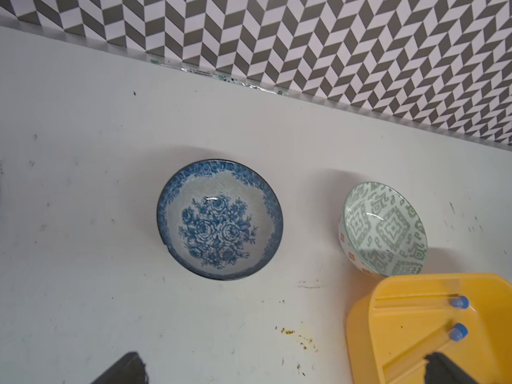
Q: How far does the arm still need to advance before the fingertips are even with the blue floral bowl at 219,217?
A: The blue floral bowl at 219,217 is 21.0 cm ahead.
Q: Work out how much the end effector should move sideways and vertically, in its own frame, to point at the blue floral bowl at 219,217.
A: You'd move 5.3 cm to the left and 7.4 cm down.
